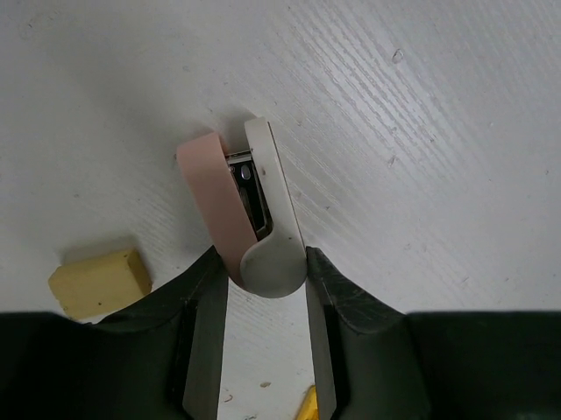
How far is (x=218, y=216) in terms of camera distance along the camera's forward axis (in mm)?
120

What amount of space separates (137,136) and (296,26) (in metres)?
0.070

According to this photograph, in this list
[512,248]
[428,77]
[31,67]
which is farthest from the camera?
[512,248]

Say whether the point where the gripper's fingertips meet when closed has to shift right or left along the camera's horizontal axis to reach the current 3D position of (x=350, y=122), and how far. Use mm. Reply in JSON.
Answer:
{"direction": "right", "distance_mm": 32}

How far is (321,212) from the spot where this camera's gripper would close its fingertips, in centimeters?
2.8

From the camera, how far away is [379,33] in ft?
0.408

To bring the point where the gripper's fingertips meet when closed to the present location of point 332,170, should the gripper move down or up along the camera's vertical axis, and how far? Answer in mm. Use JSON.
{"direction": "up", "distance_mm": 35}

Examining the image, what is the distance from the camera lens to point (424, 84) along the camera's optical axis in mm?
134

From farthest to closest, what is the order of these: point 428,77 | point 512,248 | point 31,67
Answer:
1. point 512,248
2. point 428,77
3. point 31,67

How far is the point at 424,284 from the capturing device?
17.5 cm

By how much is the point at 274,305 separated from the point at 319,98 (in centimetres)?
9.7

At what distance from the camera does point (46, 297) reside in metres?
0.147

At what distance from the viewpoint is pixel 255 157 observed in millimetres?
114

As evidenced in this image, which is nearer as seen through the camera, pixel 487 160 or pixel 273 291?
pixel 273 291

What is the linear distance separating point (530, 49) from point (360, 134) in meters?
0.075

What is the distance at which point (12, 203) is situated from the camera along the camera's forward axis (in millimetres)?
129

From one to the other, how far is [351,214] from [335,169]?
0.075 feet

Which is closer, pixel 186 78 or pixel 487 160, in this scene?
pixel 186 78

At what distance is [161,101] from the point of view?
123 millimetres

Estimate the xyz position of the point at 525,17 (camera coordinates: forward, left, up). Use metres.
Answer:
(0.130, -0.093, 0.076)

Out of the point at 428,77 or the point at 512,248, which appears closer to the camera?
the point at 428,77

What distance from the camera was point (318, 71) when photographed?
127 millimetres

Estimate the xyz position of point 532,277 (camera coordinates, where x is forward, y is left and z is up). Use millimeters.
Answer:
(184, -135, -34)

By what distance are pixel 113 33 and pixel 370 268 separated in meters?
0.141

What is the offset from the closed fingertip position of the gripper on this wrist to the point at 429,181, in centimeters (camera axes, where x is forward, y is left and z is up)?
(0.2, -7.1, 3.1)

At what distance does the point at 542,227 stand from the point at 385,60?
0.120 meters

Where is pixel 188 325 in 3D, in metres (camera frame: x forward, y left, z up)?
(0.078, 0.022, -0.025)
